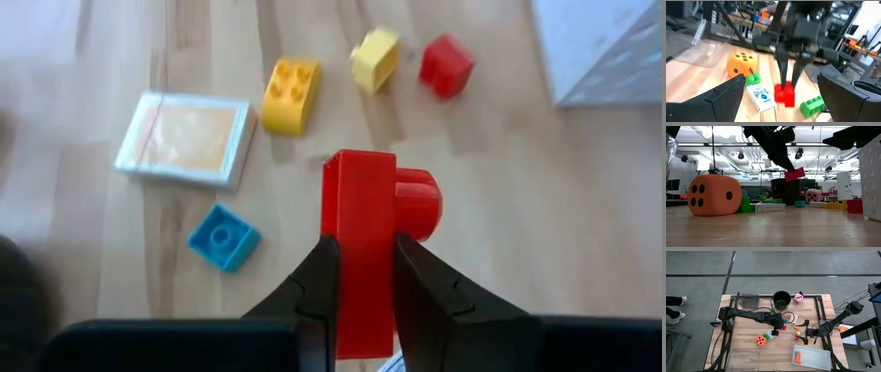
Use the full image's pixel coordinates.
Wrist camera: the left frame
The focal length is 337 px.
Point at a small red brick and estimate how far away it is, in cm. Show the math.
Position in the image: (446, 65)
Opposite edges: (425, 47), (465, 86)
Size in the image = sqrt((465 - 425)^2 + (86 - 47)^2) = 56 px
Actual size ≈ 4.0 cm
Distance from the camera = focal length * actual size / size in the image = 337 * 4.0 / 56 = 24.1 cm
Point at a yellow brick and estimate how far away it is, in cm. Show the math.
Position in the image: (374, 59)
Opposite edges: (357, 83), (393, 32)
Size in the image = sqrt((393 - 357)^2 + (83 - 32)^2) = 62 px
Actual size ≈ 4.4 cm
Distance from the camera = focal length * actual size / size in the image = 337 * 4.4 / 62 = 23.9 cm
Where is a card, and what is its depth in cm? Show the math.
Position in the image: (185, 139)
Opposite edges: (128, 127), (246, 147)
Size in the image = sqrt((246 - 128)^2 + (147 - 127)^2) = 120 px
Actual size ≈ 9.4 cm
Distance from the camera = focal length * actual size / size in the image = 337 * 9.4 / 120 = 26.4 cm
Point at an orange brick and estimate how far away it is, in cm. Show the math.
Position in the image: (288, 97)
Opposite edges: (283, 133), (297, 60)
Size in the image = sqrt((297 - 283)^2 + (133 - 60)^2) = 74 px
Actual size ≈ 5.9 cm
Distance from the camera = focal length * actual size / size in the image = 337 * 5.9 / 74 = 26.9 cm
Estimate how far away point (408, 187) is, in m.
0.115
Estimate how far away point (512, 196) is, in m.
0.228
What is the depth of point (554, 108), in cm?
24.7
